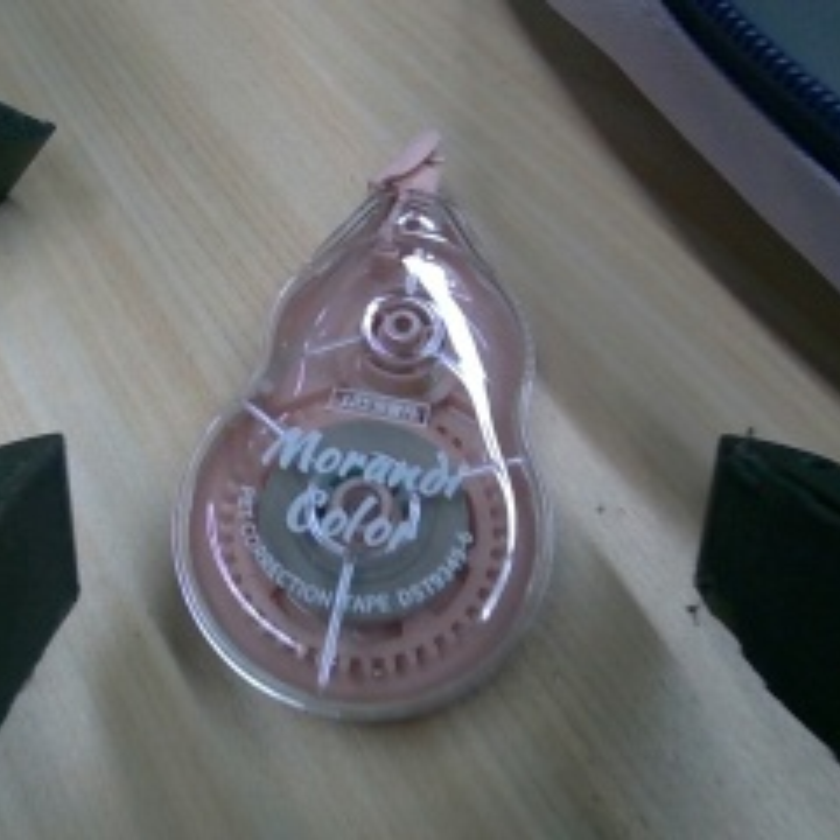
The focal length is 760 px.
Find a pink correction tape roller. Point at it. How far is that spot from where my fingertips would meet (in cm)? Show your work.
Where the fingertips would meet: at (380, 463), depth ≈ 11.2 cm
Pink correction tape roller: at (362, 530), depth ≈ 10.6 cm
Ahead = object depth - fingertip depth = 10.6 - 11.2 = -0.6 cm
Right of the fingertips ≈ -0.3 cm
Down from the fingertips ≈ 0.9 cm
Total distance = sqrt(ahead^2 + right^2 + down^2) = sqrt((-0.6)^2 + (-0.3)^2 + 0.9^2) = 1.1 cm
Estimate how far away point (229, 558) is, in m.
0.11
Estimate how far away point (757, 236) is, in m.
0.14
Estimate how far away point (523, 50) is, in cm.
15.8
